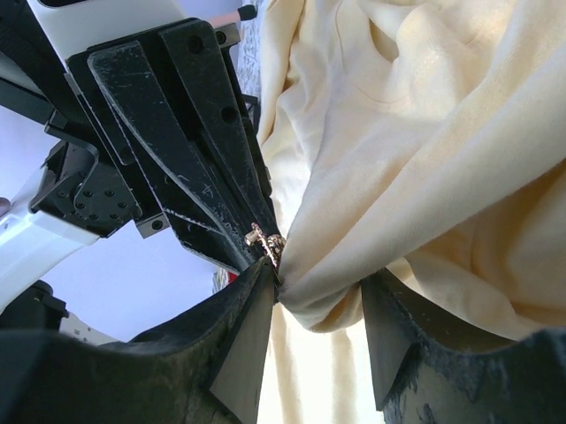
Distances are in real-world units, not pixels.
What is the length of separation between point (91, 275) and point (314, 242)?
0.86 meters

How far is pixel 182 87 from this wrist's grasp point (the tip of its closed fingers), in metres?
0.09

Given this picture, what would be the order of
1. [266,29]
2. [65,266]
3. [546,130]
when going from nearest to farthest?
1. [546,130]
2. [266,29]
3. [65,266]

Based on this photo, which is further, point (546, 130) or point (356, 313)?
point (356, 313)

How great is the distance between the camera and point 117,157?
0.19 meters

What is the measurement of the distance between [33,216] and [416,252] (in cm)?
27.7

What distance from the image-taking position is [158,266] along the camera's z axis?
0.91m

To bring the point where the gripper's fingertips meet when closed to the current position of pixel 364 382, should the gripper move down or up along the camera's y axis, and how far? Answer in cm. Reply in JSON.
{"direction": "down", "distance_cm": 9.1}

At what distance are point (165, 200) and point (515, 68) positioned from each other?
0.16 m

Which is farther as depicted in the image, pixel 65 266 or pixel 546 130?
pixel 65 266

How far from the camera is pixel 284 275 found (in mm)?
145

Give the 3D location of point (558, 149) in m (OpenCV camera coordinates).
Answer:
(0.068, -0.015, 0.088)

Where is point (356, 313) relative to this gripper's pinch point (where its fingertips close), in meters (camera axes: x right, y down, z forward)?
(0.016, 0.021, 0.002)

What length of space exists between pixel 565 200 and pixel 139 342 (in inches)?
4.79

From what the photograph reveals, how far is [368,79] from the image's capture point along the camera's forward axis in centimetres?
24.2

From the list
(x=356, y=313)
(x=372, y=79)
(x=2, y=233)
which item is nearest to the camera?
(x=356, y=313)

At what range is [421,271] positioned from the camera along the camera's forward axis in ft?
0.47

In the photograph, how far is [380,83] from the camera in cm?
23.0

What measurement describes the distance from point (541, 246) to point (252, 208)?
0.11 m

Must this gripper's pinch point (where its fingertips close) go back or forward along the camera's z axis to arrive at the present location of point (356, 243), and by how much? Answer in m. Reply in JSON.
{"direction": "back", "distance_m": 0.026}

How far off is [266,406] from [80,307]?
2.035 feet

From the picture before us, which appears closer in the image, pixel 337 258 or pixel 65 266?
pixel 337 258

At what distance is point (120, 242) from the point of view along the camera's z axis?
2.829 ft

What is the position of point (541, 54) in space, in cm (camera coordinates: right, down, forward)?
(6.4, -3.9, 8.9)

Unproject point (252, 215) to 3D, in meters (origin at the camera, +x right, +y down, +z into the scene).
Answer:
(-0.012, 0.001, 0.162)

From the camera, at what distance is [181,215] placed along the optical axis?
0.636ft

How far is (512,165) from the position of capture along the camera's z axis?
9.3cm
